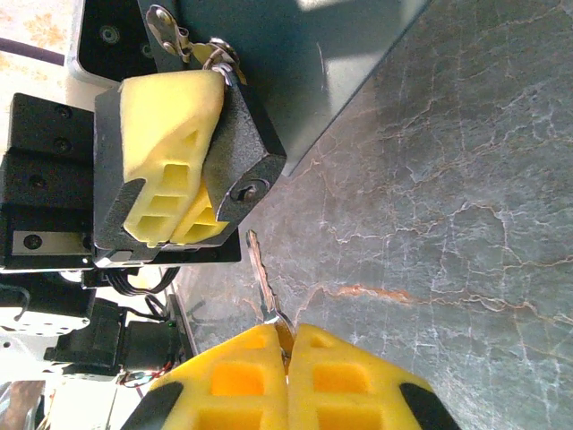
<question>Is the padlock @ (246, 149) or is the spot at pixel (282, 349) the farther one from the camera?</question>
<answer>the padlock @ (246, 149)</answer>
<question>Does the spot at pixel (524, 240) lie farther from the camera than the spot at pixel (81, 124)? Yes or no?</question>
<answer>no</answer>
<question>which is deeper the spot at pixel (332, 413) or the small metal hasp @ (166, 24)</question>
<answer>the small metal hasp @ (166, 24)</answer>
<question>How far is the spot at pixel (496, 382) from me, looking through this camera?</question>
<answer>11.9 centimeters</answer>
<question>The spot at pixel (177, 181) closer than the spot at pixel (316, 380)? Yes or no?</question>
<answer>no</answer>
